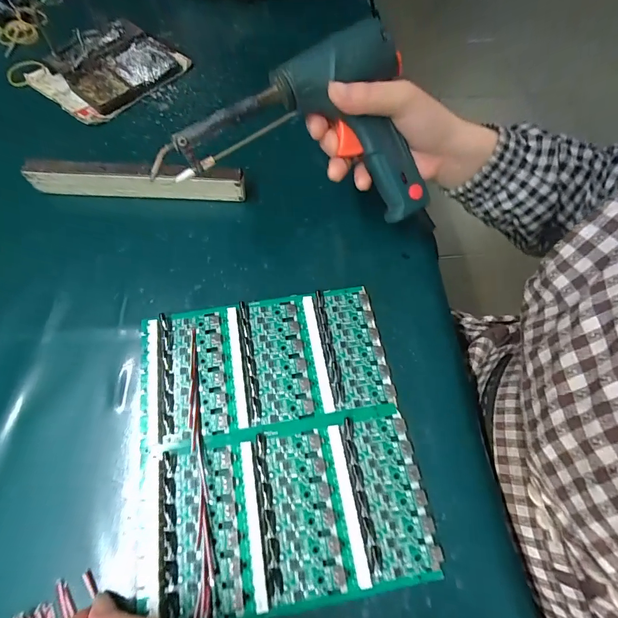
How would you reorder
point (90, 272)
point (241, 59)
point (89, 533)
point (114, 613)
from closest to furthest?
1. point (114, 613)
2. point (89, 533)
3. point (90, 272)
4. point (241, 59)

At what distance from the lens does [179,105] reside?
412mm

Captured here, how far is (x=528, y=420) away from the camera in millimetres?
240

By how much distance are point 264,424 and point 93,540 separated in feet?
0.431

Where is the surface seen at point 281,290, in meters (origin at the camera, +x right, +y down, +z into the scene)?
(-0.023, -0.016, 0.320)

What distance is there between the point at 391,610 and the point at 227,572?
4.09 inches

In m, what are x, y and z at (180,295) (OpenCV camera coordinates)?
(-0.110, -0.011, 0.316)

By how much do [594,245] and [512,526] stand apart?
8.34 inches

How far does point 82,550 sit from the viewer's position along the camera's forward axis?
240 millimetres

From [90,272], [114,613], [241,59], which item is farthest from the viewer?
[241,59]

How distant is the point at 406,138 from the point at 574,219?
175 millimetres

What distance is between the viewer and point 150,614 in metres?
0.217

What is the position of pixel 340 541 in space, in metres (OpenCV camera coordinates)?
(0.020, 0.151, 0.240)

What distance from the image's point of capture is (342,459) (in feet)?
0.846

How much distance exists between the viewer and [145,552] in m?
0.234

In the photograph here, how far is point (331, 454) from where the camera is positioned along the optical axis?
0.263m

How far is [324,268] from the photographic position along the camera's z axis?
0.333 m

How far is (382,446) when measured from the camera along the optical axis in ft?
0.872

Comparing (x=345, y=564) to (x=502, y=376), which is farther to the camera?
(x=502, y=376)

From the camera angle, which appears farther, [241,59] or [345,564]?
[241,59]

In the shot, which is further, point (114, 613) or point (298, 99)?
point (298, 99)

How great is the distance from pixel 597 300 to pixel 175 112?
0.427 metres

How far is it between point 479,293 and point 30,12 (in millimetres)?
1231
